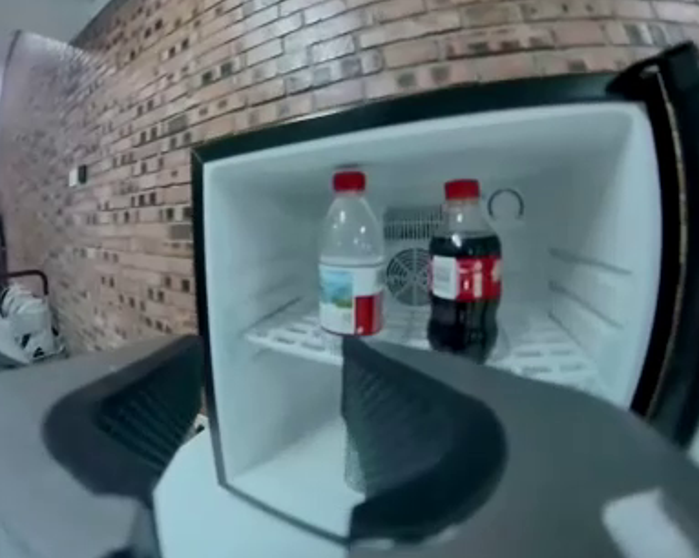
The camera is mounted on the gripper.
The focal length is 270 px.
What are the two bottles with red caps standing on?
A white slotted shelf
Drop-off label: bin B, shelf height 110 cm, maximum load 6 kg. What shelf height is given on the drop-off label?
The label gives a shelf height of 110 cm.
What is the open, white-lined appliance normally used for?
Cooling
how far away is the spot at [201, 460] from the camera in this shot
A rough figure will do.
16 in
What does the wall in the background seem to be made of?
Brick
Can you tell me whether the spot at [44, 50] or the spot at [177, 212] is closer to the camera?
the spot at [177, 212]
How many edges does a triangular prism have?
A triangular prism has nine edges.
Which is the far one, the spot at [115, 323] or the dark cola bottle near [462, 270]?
the spot at [115, 323]
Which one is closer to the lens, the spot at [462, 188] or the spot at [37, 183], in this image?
the spot at [462, 188]
